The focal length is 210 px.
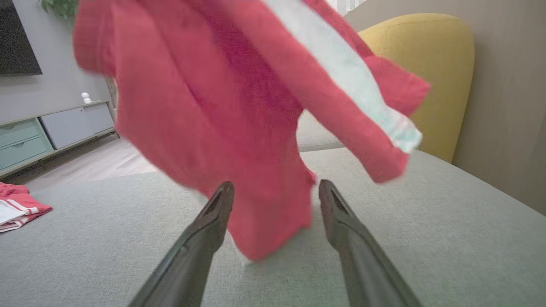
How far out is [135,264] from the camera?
0.242 m

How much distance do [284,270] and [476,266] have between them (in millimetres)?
191

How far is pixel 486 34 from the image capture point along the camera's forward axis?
1.756ft

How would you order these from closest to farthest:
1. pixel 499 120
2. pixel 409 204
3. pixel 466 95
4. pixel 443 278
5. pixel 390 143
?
pixel 390 143
pixel 443 278
pixel 409 204
pixel 499 120
pixel 466 95

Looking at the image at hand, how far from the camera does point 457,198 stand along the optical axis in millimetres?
295

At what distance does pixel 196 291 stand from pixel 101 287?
24.3 cm

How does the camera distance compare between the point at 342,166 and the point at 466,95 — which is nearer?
the point at 342,166

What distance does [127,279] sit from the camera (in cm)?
22.8

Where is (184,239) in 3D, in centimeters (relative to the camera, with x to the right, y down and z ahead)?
(-3.1, 2.4, 7.3)

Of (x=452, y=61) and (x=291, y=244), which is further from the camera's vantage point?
(x=452, y=61)

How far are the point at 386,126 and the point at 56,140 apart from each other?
2752mm

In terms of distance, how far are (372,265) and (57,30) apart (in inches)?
149.21

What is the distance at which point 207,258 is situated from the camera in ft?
0.243

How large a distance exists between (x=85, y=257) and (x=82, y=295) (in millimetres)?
60

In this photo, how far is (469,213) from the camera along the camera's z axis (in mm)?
264

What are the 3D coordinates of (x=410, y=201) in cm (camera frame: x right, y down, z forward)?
(19.7, 4.4, 29.7)

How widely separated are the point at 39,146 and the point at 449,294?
272.0 centimetres

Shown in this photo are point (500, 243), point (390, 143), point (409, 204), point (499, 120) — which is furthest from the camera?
point (499, 120)

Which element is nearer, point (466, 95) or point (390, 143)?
point (390, 143)

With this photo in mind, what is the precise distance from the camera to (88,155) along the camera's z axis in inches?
84.58

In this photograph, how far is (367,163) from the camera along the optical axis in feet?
0.381

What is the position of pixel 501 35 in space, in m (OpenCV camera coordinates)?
(0.584, -0.345, 0.494)

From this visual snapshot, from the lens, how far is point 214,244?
0.268 ft
